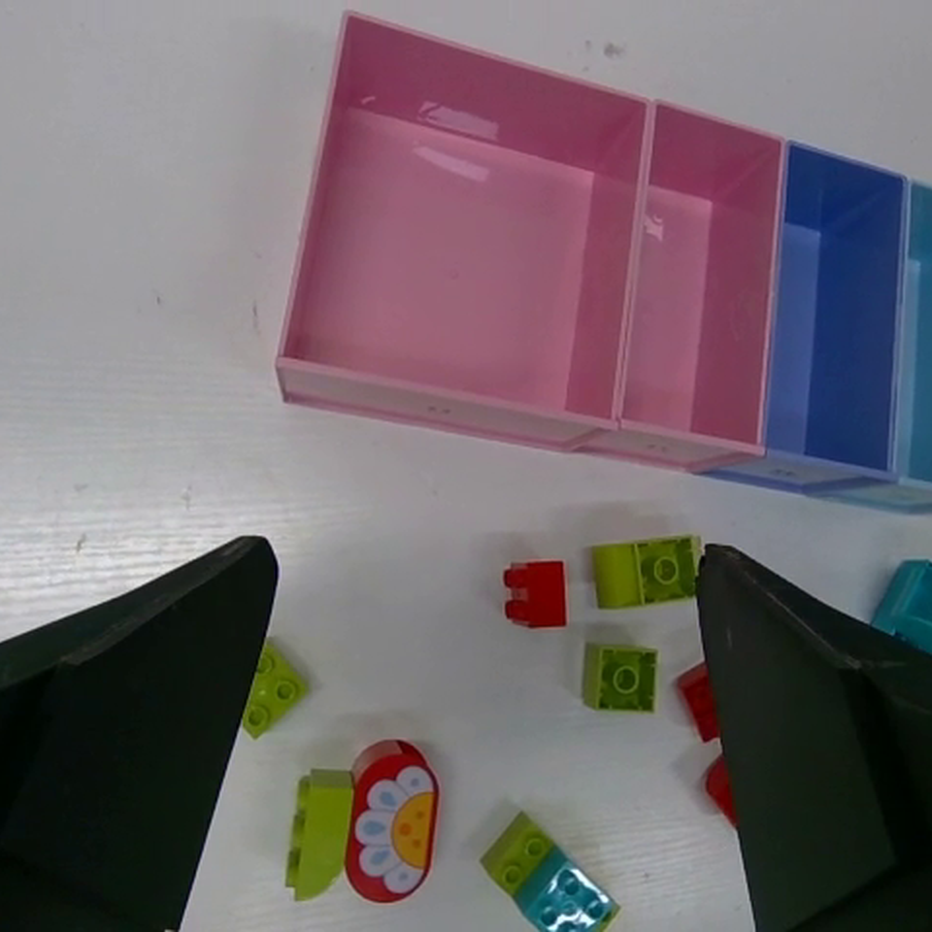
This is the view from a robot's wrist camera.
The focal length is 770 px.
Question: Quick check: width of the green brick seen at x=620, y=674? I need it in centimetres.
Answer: 3.6 centimetres

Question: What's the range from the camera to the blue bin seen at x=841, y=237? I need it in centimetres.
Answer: 44.6 centimetres

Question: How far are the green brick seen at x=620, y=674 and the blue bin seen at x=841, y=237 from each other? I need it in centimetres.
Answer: 28.4 centimetres

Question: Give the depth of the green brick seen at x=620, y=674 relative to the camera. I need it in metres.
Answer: 0.390 metres

